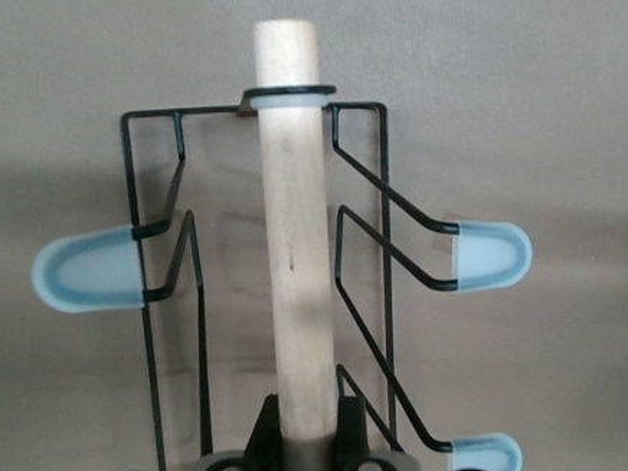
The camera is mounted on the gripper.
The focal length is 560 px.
In the depth comparison of pixel x=434, y=284 and pixel x=353, y=18, the closer one is pixel x=434, y=284.
The distance from the camera to pixel x=340, y=68 is 28.9 centimeters.
How much farther pixel x=591, y=391 is than pixel x=490, y=134 from the camera: 5.1 centimeters.
Measured point to point, pixel x=591, y=391 and pixel x=353, y=18 are 28.1 centimeters apart.
In camera coordinates, pixel x=157, y=48 has a depth of 27.5 centimeters.
Pixel x=272, y=231 has a depth from the camera of 12.6 centimeters.
The estimated distance from pixel x=434, y=284 to pixel x=490, y=134 is 16.1 centimeters.
